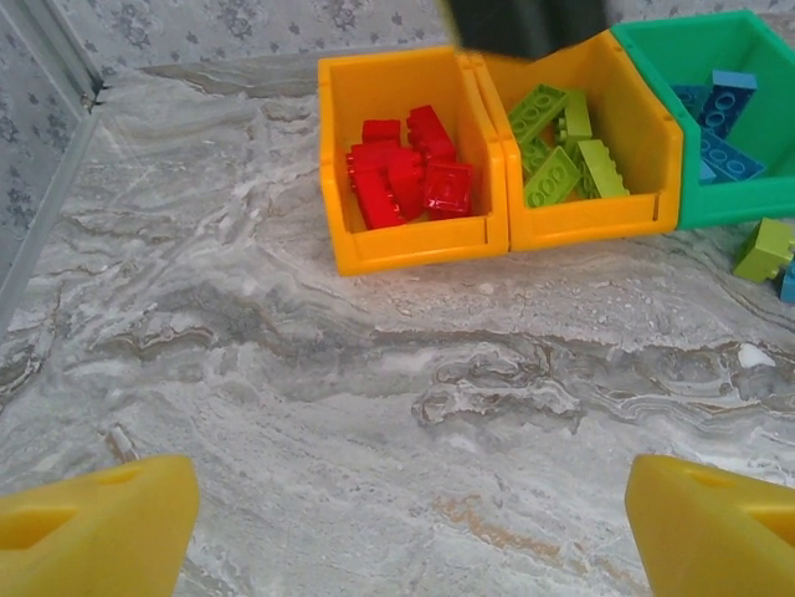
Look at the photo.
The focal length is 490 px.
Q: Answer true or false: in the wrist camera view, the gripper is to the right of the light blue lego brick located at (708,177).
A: false
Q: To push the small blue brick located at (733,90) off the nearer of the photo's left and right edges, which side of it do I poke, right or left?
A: left
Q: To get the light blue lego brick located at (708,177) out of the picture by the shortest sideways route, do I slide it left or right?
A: right
